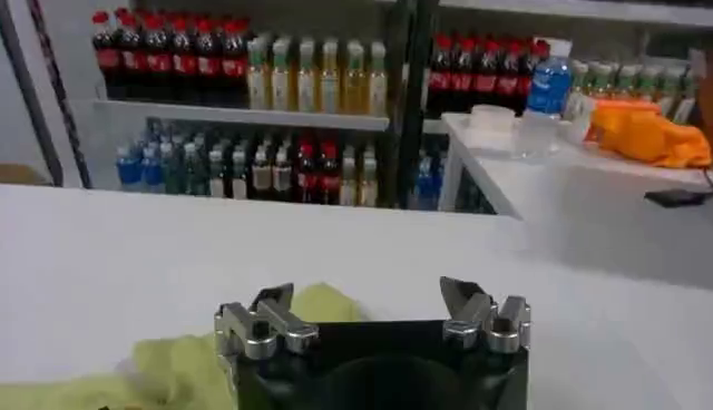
> Is pixel x=306, y=27 nearer the camera than pixel x=498, y=143, or is it the reverse?
pixel x=498, y=143
> i need the depth for pixel x=32, y=304
(Unit: centimeters) Leave out the unit.
28.7
> Let me know whether pixel x=451, y=100 is farther from the camera than 200 centimetres. Yes or no?
no
> Which of pixel x=103, y=256 or pixel x=530, y=187 is the shorter distance from the camera?
pixel x=103, y=256
> So how far away from us is pixel x=614, y=197 in this picture? (Unit: centimeters) Leave out the unit.
56.7
